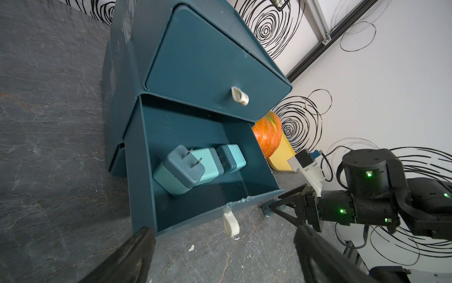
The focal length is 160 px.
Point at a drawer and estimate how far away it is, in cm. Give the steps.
Location: (167, 123)
Edges: (126, 168), (260, 149)
Apparent size = √((260 − 126)² + (168 − 149)²) = 135 px
Real size ≈ 19.1 cm
Distance = focal length × real size / apparent size = 160 × 19.1 / 135 = 22.6 cm
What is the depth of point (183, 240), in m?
0.24
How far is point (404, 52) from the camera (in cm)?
57.4
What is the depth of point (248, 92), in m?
0.20
